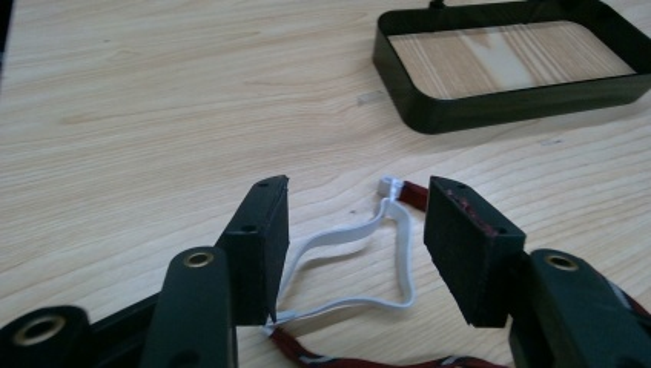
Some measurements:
**Question:** Quick one: the spot at <115, 45> nearer the lens than the small white clasp? Answer yes or no.
**Answer:** No.

**Question:** Camera distance of the spot at <261, 98>? Give it in cm.
**Answer:** Close to 22.9 centimeters.

